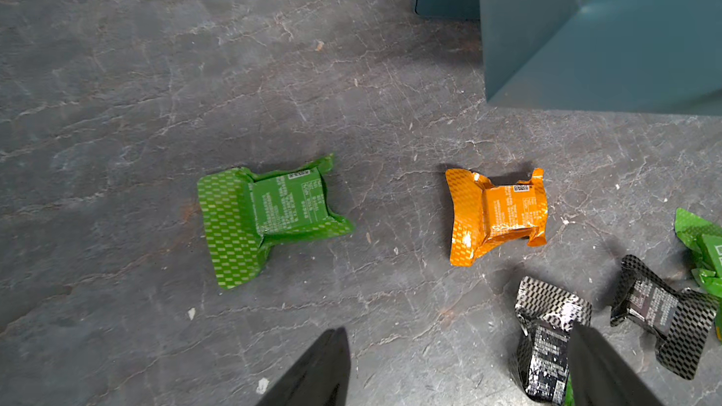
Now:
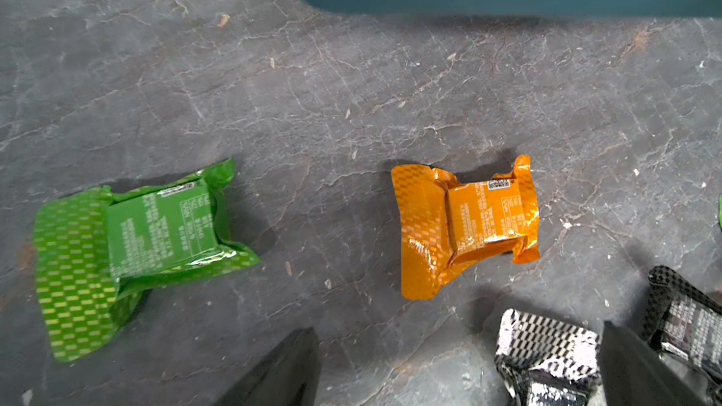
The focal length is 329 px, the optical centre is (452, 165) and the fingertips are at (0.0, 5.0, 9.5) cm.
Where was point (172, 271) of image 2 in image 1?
[294, 232]
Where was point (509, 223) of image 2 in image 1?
[527, 216]
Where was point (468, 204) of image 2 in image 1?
[499, 201]
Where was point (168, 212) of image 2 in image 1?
[294, 190]
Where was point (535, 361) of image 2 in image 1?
[540, 314]
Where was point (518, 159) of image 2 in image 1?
[535, 171]
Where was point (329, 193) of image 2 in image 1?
[397, 185]
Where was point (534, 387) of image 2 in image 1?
[540, 330]
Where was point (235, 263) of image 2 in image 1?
[335, 230]
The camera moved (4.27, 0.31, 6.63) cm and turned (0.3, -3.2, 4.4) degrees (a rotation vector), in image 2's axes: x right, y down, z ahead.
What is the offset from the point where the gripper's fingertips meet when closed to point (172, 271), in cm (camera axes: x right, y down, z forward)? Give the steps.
Same point in image 1: (294, 232)
Lens distortion: small
Without the rotation = (294, 232) rotated by (-0.3, 3.2, -4.4) degrees = (321, 243)
Parallax in x = 321 - 172 = 149 px
Pixels from centre = 321 - 452 = -131 px
Depth = (focal length * move right - pixels from centre * move ahead) / parallax = (329 * 4.27 - (-131) * 6.63) / 149 = (1404.83 - (-868.53)) / 149 = 2273.36 / 149 = 15.3 cm
Right of the camera ≈ -13.1 cm
Down from the camera ≈ 4.6 cm
From the fingertips = (right, down, depth) - fingertips = (-13.1, 4.6, 15.3) - (0.0, 5.0, 9.5) = (-13.1, -0.4, 5.8) cm
Between the fingers? no
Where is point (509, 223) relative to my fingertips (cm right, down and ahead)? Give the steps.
Same point in image 1: (527, 216)
Lens distortion: small
Without the rotation = (527, 216) rotated by (-0.3, 3.2, -4.4) degrees = (550, 212)
Parallax in x = 550 - 509 = 41 px
Pixels from centre = 550 - 452 = 98 px
Depth = (focal length * move right - pixels from centre * move ahead) / parallax = (329 * 4.27 - 98 * 6.63) / 41 = (1404.83 - 649.74) / 41 = 755.09 / 41 = 18.4 cm
Right of the camera ≈ 3.1 cm
Down from the camera ≈ 3.0 cm
From the fingertips = (right, down, depth) - fingertips = (3.1, 3.0, 18.4) - (0.0, 5.0, 9.5) = (3.1, -2.0, 8.9) cm
Between the fingers? no
